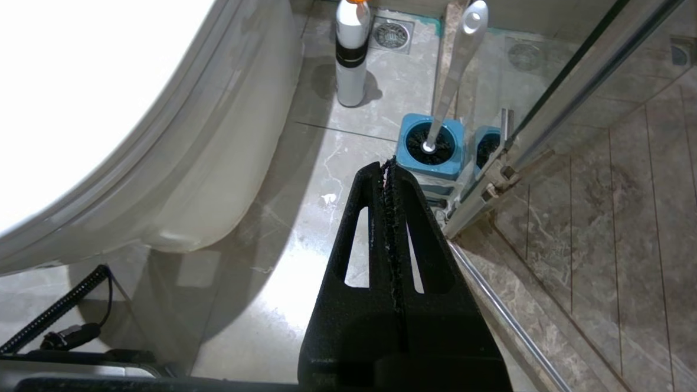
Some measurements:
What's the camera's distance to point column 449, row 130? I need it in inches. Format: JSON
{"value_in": 24}
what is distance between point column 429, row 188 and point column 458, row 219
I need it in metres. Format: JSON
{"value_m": 0.07}
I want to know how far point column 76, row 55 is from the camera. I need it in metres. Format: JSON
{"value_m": 0.33}
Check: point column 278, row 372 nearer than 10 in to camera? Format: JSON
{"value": false}
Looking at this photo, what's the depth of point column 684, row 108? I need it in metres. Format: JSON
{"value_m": 0.81}
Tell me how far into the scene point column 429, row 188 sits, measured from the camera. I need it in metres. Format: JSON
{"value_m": 0.62}
